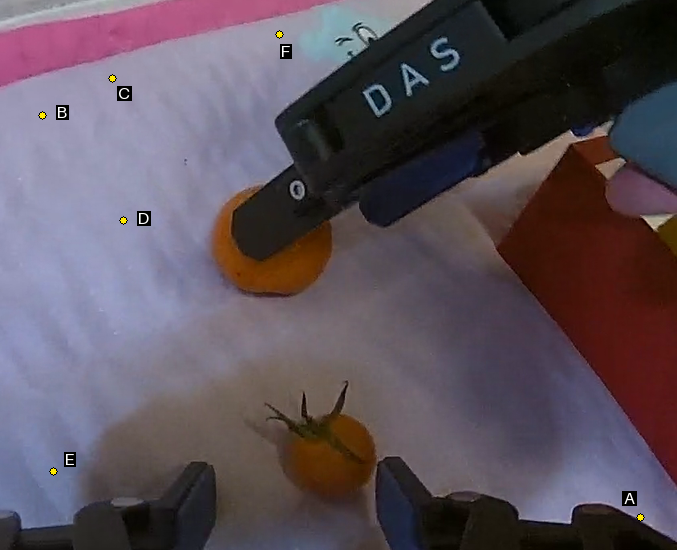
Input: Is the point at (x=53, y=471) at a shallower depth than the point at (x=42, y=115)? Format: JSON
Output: {"answer": true}
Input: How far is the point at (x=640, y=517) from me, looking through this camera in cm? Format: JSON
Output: {"answer_cm": 20.5}
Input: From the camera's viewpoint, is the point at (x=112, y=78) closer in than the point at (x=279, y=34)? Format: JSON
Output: {"answer": true}
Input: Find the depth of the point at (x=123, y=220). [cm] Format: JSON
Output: {"answer_cm": 20.8}
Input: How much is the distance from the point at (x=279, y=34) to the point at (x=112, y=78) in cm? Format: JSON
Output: {"answer_cm": 10.2}
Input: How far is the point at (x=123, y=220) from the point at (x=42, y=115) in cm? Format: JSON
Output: {"answer_cm": 6.7}
